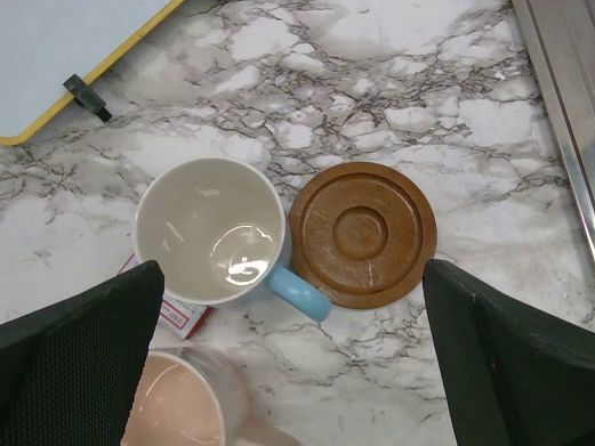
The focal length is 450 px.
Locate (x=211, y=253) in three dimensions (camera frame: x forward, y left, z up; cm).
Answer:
(33.8, 6.4, -2.3)

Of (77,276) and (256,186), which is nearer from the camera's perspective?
(256,186)

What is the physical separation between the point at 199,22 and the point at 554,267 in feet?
1.156

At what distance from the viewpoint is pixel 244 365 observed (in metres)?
0.321

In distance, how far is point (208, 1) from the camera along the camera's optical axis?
1.303 feet

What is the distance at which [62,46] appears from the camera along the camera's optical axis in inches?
13.59

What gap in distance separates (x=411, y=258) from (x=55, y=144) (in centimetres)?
30.3

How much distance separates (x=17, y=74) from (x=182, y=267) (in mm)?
201

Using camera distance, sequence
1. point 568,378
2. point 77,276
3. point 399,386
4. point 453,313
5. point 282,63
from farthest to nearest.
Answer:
point 282,63 > point 77,276 > point 399,386 > point 453,313 > point 568,378

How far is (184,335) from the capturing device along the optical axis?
0.318 meters

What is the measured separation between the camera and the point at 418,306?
1.044 feet

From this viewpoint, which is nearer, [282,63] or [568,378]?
[568,378]

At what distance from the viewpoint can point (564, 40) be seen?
354 mm

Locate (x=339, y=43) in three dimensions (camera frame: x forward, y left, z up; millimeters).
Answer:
(375, -36, 152)

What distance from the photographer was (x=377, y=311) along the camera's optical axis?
320 mm

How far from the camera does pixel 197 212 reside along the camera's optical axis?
292 millimetres

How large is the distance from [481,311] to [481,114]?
291 millimetres

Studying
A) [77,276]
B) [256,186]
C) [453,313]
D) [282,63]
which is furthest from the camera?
[282,63]

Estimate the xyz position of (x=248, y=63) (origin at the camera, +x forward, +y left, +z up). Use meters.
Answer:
(0.378, 0.041, 0.136)

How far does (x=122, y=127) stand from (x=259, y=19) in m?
0.149

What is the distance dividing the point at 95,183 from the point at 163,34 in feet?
0.471

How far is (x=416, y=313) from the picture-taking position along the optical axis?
31.7 cm

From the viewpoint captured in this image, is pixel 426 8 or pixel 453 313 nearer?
pixel 453 313
